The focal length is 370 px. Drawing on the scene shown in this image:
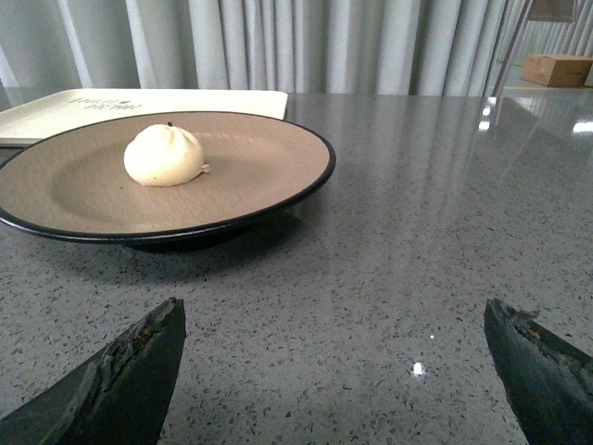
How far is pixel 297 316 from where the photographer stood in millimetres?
195

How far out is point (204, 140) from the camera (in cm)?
34.5

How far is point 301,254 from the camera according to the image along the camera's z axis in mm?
246

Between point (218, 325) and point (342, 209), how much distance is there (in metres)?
0.151

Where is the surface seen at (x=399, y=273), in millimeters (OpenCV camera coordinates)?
(64, 29, 228)

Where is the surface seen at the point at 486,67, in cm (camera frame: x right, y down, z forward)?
(34.4, -29.0, 66.2)

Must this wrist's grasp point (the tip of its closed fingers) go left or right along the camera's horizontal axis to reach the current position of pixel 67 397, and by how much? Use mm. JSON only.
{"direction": "left", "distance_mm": 49}

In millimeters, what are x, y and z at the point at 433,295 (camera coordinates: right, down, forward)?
(78, 39, 210)

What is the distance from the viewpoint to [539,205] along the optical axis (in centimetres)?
31.1

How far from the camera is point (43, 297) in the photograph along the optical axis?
207 millimetres

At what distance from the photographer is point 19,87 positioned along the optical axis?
2.370 ft

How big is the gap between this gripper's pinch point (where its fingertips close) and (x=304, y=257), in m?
0.142

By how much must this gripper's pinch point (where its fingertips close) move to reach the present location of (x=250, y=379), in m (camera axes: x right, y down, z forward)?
(-0.028, 0.044, 0.060)

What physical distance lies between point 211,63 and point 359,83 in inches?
11.27

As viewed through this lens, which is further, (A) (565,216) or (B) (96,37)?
(B) (96,37)

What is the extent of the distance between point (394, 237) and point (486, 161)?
21.2 centimetres

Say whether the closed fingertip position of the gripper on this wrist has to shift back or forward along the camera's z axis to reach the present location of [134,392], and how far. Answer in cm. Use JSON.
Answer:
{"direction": "back", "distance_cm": 2.3}

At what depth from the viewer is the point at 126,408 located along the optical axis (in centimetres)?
7.4

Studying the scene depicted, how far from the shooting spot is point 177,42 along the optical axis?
0.690 meters

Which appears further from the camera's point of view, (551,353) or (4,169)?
(4,169)

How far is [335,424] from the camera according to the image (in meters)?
0.143

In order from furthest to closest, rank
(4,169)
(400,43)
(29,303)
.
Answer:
1. (400,43)
2. (4,169)
3. (29,303)

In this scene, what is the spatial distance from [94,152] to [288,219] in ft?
0.553

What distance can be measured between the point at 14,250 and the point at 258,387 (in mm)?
205

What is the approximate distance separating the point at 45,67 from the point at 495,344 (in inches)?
35.93

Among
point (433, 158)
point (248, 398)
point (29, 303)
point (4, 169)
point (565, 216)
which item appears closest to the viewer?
point (248, 398)

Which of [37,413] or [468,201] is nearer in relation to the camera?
[37,413]
